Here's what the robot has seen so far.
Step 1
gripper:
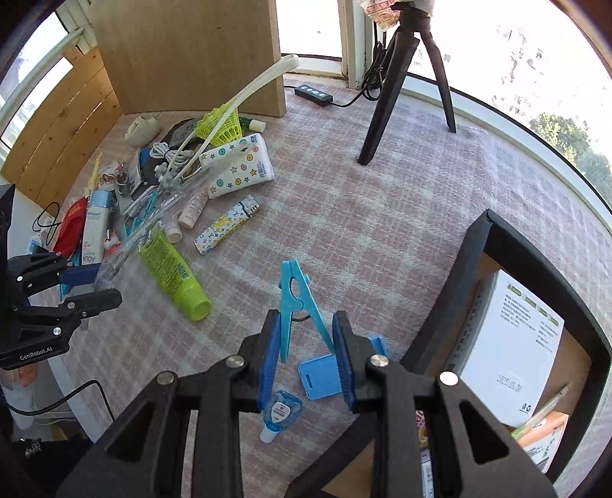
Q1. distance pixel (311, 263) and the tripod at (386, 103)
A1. 189 millimetres

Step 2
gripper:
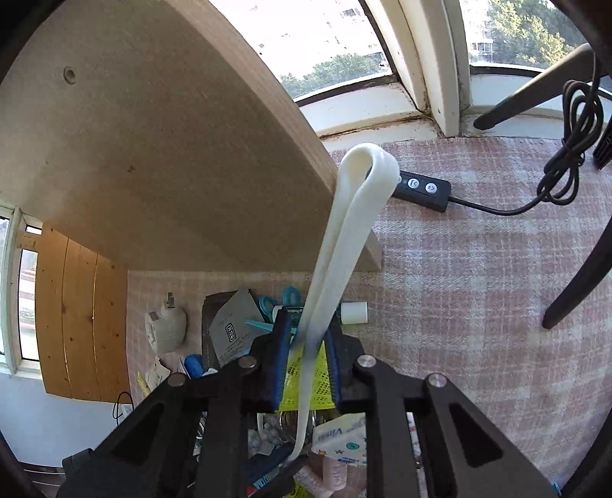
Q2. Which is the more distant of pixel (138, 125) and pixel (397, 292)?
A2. Pixel (397, 292)

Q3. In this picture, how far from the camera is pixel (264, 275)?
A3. 218 millimetres

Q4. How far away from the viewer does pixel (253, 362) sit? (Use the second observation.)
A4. 77 millimetres

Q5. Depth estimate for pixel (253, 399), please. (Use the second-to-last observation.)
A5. 65 millimetres

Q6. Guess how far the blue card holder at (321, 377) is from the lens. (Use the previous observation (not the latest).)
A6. 190 millimetres

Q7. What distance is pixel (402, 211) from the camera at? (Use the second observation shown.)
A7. 164 millimetres

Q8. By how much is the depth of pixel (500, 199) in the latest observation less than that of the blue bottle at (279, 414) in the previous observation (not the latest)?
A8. 55 millimetres

